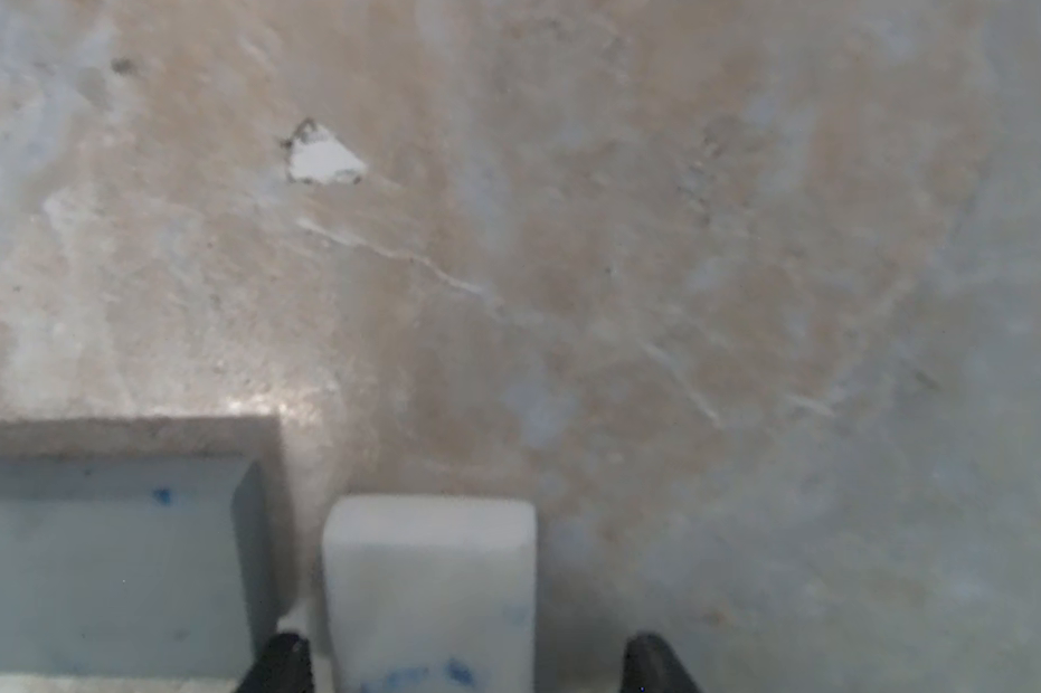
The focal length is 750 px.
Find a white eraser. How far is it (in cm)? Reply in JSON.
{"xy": [427, 563], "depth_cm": 8.8}
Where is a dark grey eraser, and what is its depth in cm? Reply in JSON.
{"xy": [77, 568], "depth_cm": 9.0}
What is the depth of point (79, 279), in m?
0.092
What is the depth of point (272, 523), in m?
0.098
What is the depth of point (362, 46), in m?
0.083
